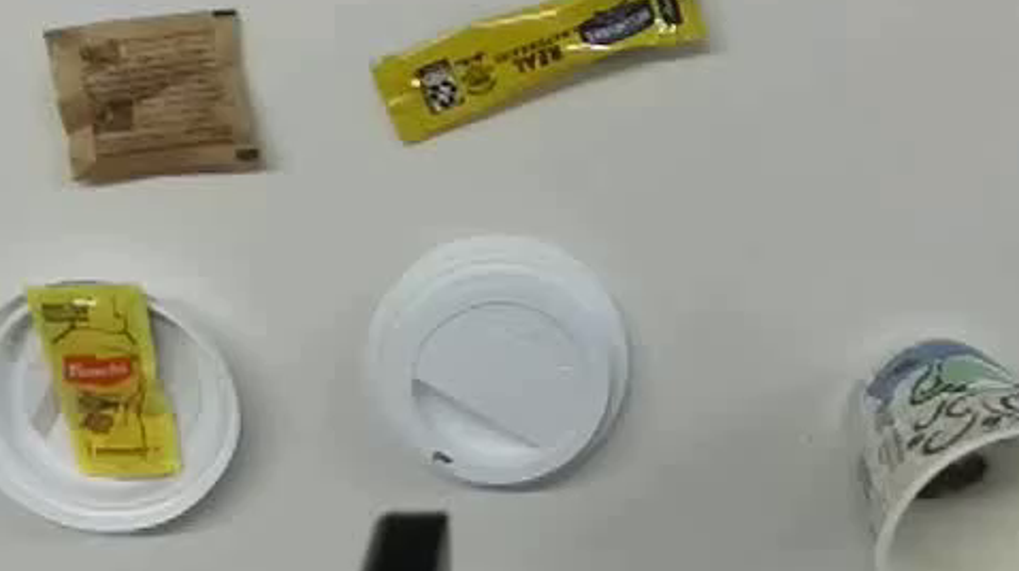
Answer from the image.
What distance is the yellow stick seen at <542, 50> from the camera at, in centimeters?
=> 51.5 cm
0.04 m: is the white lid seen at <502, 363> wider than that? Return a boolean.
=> true
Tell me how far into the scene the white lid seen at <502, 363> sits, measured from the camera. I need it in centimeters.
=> 53.7 cm
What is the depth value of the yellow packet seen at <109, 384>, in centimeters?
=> 53.8 cm
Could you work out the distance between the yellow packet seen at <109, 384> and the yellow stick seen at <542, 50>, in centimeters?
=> 18.7 cm
